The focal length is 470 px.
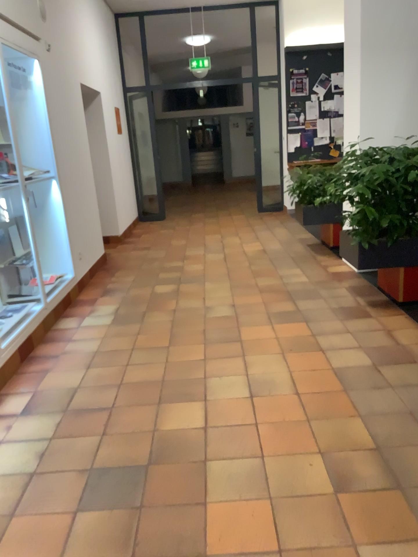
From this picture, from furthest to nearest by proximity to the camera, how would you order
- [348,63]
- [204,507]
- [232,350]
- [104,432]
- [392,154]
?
[348,63]
[392,154]
[232,350]
[104,432]
[204,507]

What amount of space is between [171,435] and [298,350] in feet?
3.62

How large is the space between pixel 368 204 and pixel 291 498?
92.9 inches

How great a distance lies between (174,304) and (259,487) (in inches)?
89.9

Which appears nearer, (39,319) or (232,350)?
(232,350)

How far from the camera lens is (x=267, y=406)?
2389 mm

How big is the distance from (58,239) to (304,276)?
2390mm

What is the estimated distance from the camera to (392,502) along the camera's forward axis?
67.9 inches

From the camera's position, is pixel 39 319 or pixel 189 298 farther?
pixel 189 298

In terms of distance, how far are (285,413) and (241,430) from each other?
25cm

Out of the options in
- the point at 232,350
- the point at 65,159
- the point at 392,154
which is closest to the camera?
the point at 232,350

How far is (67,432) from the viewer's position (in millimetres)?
2297

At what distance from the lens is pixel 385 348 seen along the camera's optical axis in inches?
114

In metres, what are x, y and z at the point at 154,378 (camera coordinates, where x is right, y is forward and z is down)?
(-0.32, 2.77, 0.63)

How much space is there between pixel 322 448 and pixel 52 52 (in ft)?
13.7

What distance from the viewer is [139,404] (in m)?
2.50

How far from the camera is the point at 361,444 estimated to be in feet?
6.72

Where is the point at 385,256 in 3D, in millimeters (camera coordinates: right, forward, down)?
(1366, 3590, -121)

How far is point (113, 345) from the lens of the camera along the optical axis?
10.7ft

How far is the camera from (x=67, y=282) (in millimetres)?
4457

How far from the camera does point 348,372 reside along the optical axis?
2.66 m

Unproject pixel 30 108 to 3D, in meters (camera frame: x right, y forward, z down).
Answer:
(-1.54, 4.03, -1.42)

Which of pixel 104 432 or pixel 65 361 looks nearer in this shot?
pixel 104 432
